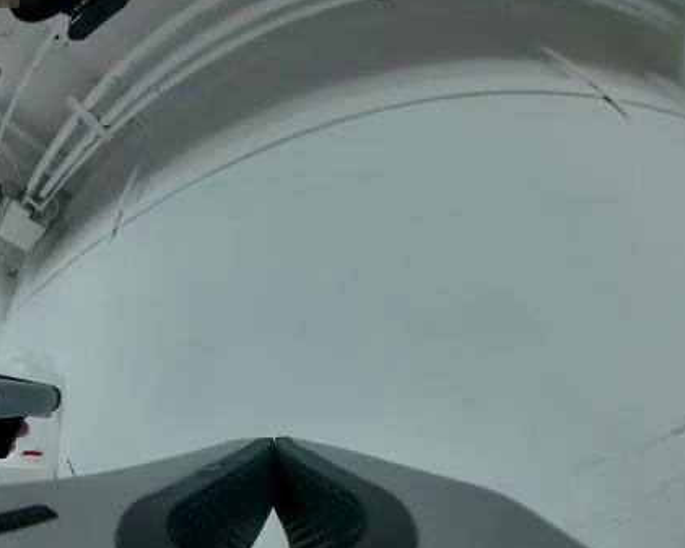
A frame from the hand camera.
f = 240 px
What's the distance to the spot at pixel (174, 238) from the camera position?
893 mm.
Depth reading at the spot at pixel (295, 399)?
468 mm.
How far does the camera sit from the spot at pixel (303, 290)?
610 mm.
